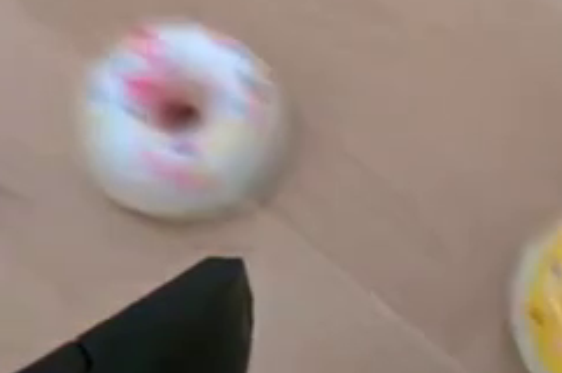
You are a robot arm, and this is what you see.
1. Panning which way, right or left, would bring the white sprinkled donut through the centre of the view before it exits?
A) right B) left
B
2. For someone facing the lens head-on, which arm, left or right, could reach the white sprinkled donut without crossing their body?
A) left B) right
B
